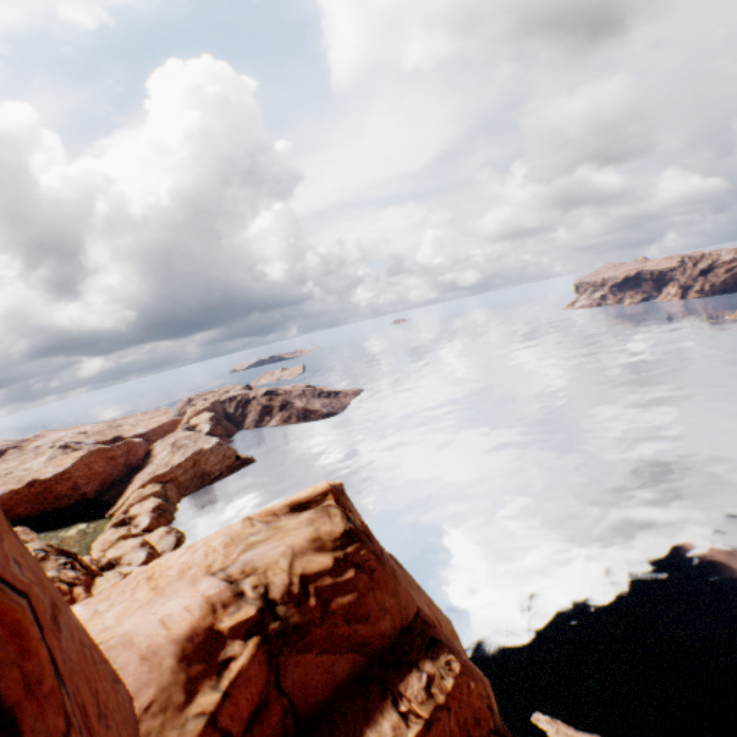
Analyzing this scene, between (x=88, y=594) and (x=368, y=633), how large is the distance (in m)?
45.8

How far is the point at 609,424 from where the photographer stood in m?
72.2

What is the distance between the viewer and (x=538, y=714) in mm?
29554

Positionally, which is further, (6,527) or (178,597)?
(178,597)

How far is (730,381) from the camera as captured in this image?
78.0 meters

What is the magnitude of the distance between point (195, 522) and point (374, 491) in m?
28.9

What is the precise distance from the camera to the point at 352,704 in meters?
15.1

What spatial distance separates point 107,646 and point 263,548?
6.48 meters

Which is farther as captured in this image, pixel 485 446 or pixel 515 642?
pixel 485 446

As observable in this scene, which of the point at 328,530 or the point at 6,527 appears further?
the point at 328,530

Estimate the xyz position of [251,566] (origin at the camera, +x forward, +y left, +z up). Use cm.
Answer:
(1782, 450, -764)

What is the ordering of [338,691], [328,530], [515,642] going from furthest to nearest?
[515,642] → [328,530] → [338,691]

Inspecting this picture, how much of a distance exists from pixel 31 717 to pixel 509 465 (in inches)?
2669

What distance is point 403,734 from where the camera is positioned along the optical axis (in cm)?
1424

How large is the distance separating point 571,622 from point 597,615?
83.7 inches

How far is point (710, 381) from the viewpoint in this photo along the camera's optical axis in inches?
3162

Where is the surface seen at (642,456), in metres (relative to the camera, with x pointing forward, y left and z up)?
(59.77, -35.22, -11.44)

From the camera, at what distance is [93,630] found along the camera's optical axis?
582 inches

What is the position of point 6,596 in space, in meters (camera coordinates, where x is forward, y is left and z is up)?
(4.44, 3.49, -2.20)

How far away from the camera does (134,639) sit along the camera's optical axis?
1367cm

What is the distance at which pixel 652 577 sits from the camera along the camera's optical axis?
3900 centimetres

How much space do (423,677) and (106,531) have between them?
6922 cm

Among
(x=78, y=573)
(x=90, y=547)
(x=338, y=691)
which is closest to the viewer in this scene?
(x=338, y=691)
